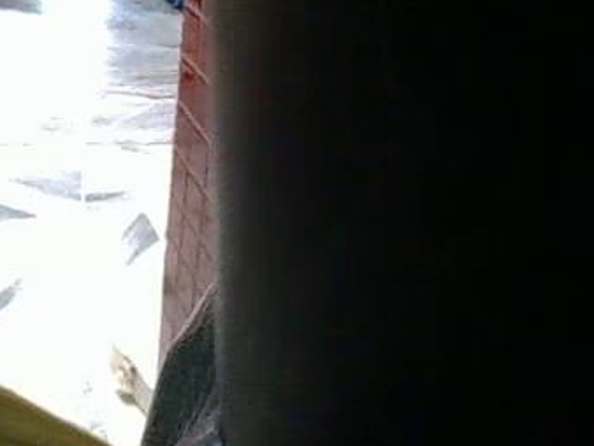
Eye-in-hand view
What's the distance from my viewpoint to pixel (x=264, y=57)? -> About 0.058 m
Camera distance of pixel (x=20, y=313)? -> About 1.283 m
Give me the depth of pixel (x=376, y=431). -> About 0.063 m
Checking: how far is pixel (x=252, y=406) from my camera right now? -> About 0.068 m
How far off is pixel (x=299, y=325) from whoever took this picture? -> About 0.063 m
What is the depth value of pixel (x=405, y=390)? -> About 0.062 m
